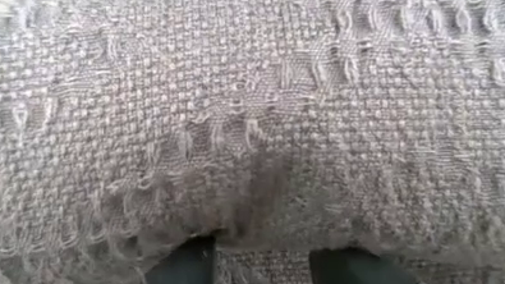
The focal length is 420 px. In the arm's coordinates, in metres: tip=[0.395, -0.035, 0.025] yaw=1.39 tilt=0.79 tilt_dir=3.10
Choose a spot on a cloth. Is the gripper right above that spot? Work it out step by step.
Cloth: at (298, 102)
Where the gripper would land: (268, 251)
Error right in the image: about 0.009 m
Error up in the image: about 0.017 m
Image right, in the arm's axes = (cos(yaw), sin(yaw)) = (cos(1.39), sin(1.39)) = (0.180, 0.984)
Image up, in the arm's axes = (-sin(yaw), cos(yaw)) = (-0.984, 0.180)
Move = error right * image right + error up * image up = 0.009 * (0.180, 0.984) + 0.017 * (-0.984, 0.180) = (-0.015, 0.012) m
New position = tip + move = (0.395, -0.035) + (-0.015, 0.012) = (0.380, -0.023) m
Distance to move = sqrt((-0.015)^2 + 0.012^2) = 0.019 m
Lined up (within 0.02 m)? 0.019 < 0.02, so yes
